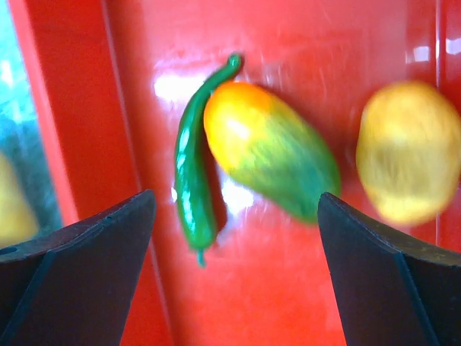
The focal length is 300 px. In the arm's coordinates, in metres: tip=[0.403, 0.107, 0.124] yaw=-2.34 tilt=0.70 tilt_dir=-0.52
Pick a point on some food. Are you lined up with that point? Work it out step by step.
Food: pixel (414, 140)
Where the gripper would land if lowered straight down: (254, 172)
Error right in the picture ≈ 0.097 m
Error up in the picture ≈ 0.025 m
Picture right, in the arm's axes = (cos(yaw), sin(yaw)) = (cos(-2.34), sin(-2.34)) = (-0.696, -0.718)
Picture up, in the arm's axes = (-sin(yaw), cos(yaw)) = (0.718, -0.696)
Move = error right * picture right + error up * picture up = 0.097 * (-0.696, -0.718) + 0.025 * (0.718, -0.696) = (-0.050, -0.087) m
New position = tip + move = (0.403, 0.107) + (-0.050, -0.087) = (0.353, 0.020) m
Distance to move = sqrt((-0.050)^2 + (-0.087)^2) = 0.100 m
Lined up (within 0.02 m)? 0.100 >= 0.02, so no
